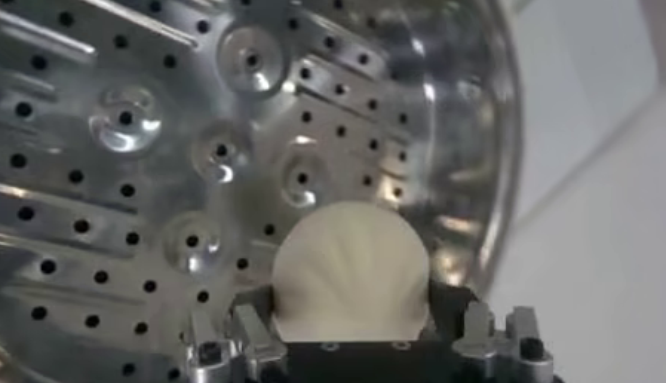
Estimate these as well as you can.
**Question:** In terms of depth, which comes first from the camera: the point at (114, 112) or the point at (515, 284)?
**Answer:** point at (114, 112)

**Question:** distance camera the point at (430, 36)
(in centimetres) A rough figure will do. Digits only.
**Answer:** 29

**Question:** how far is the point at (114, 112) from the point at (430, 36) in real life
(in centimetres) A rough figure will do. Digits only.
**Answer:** 18

